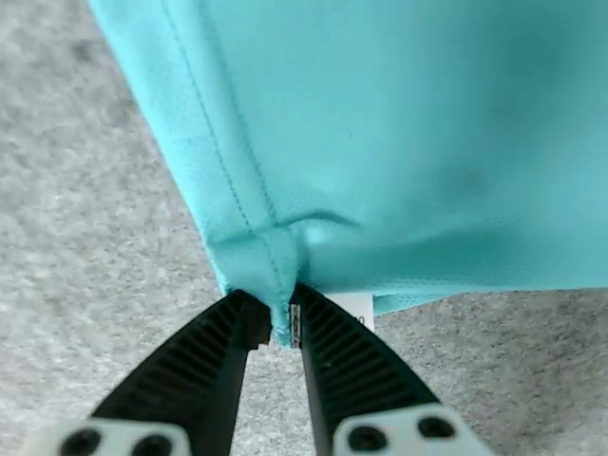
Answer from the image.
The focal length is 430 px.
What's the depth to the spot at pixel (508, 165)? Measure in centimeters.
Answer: 11.4 centimeters
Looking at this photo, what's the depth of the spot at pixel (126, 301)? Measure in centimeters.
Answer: 14.0 centimeters
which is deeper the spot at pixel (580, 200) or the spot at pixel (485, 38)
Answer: the spot at pixel (580, 200)
